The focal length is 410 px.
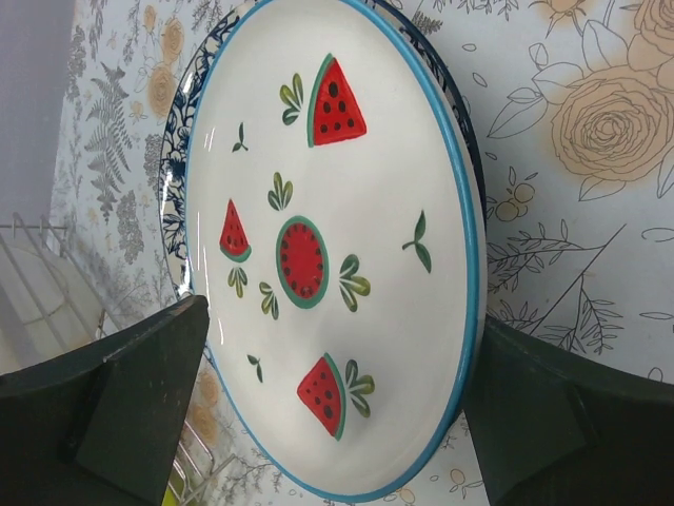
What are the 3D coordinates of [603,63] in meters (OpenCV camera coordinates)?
(0.102, -0.071, 0.151)

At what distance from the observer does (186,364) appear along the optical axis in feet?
0.42

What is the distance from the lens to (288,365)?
0.21m

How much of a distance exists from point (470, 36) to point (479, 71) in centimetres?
1.6

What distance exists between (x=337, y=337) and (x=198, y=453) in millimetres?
284

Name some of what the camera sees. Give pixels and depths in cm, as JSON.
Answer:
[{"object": "dark-blue patterned plate", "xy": [178, 179], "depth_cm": 25.9}, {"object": "white watermelon plate", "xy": [326, 210], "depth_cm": 17.4}]

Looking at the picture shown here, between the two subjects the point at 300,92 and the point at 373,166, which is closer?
the point at 373,166

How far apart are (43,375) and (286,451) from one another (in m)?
0.14

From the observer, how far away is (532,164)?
171mm

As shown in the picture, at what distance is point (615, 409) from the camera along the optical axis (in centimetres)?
6.1

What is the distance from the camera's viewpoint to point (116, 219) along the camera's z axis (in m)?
0.42

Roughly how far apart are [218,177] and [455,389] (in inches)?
6.92

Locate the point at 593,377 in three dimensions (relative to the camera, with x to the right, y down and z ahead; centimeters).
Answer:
(5.0, 2.3, 7.7)

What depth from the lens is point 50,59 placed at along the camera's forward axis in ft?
1.49

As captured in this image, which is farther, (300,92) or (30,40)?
(30,40)

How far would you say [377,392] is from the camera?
15.9 centimetres

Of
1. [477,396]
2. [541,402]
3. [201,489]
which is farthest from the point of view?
[201,489]

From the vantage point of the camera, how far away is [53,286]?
393 millimetres
